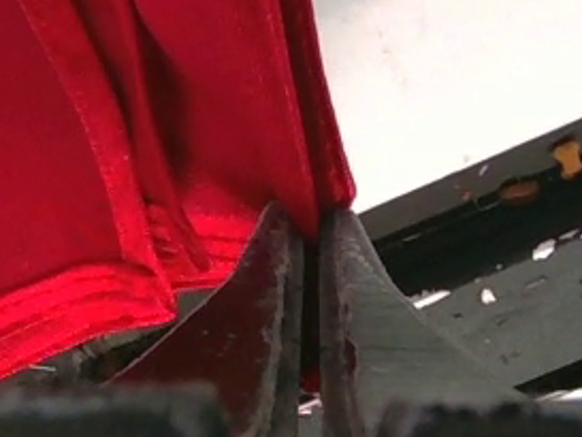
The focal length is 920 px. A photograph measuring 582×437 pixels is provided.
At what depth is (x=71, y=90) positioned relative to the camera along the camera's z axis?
177mm

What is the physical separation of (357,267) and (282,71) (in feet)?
0.155

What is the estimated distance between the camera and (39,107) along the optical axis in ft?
0.595

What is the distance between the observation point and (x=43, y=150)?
186 millimetres

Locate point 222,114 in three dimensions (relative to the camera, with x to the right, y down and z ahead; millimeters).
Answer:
(-12, -20, 168)

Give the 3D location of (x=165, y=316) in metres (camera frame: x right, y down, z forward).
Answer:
(-0.028, 0.021, 0.207)

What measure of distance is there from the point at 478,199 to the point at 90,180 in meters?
0.092

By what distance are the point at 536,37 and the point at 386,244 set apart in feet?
0.206

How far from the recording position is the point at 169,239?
0.194 m

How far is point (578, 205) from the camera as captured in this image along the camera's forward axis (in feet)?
0.725

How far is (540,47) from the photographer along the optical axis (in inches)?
7.56

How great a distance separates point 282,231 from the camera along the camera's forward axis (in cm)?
13.1

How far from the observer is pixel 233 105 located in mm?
164

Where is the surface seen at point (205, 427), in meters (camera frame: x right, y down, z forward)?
(-0.003, 0.009, 0.039)

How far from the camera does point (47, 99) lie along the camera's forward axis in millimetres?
181

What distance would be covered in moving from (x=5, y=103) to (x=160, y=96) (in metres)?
0.031
